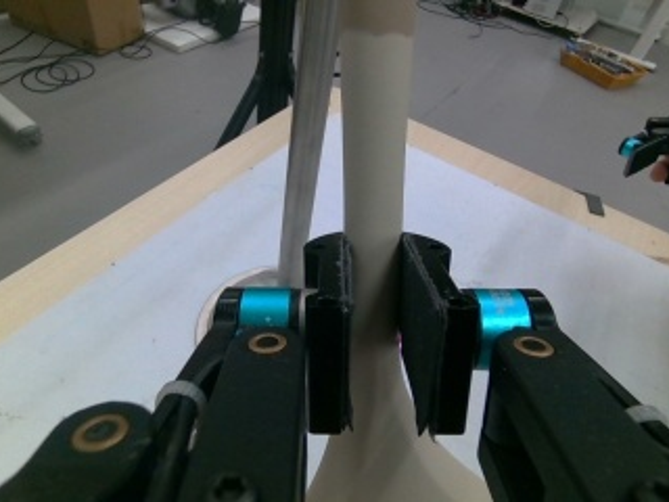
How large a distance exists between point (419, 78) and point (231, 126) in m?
1.26

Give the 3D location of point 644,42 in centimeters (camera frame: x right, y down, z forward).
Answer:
(198.9, -133.4, 291.0)

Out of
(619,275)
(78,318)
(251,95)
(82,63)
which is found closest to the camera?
(78,318)

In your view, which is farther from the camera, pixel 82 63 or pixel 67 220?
pixel 82 63

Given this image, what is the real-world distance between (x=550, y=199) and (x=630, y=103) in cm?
241.5

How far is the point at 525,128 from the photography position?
83.45 inches

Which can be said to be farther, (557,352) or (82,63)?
(82,63)

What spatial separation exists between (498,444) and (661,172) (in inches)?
15.61

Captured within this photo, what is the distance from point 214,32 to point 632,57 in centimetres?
254.4

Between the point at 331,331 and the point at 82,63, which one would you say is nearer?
the point at 331,331

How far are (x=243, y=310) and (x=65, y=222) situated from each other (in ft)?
4.56

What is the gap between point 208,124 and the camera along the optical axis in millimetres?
1697

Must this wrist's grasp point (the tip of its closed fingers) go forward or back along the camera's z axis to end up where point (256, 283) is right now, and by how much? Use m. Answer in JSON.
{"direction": "forward", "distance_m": 0.313}

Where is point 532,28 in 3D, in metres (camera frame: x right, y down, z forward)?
(1.381, -1.557, 3.169)

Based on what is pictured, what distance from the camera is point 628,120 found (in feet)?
7.70

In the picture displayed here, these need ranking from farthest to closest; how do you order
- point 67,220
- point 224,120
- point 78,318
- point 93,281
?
point 224,120, point 67,220, point 93,281, point 78,318

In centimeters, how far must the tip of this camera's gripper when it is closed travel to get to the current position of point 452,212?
46.9

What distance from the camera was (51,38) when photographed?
1.98 meters

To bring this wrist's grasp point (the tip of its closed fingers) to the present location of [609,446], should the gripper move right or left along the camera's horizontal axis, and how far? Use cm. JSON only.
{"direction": "right", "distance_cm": 2.2}

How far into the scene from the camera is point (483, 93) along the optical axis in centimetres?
231.8

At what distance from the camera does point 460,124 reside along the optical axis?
6.724 feet

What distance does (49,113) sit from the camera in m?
1.60

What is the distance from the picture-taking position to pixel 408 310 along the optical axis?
0.309 feet

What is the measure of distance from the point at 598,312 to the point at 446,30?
2850mm

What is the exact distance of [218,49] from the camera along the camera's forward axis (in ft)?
7.05

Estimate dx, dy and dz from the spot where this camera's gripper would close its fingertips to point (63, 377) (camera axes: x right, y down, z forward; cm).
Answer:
(-21.5, 9.0, 22.9)

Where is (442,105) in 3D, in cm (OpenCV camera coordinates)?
(50.9, -68.8, 215.1)
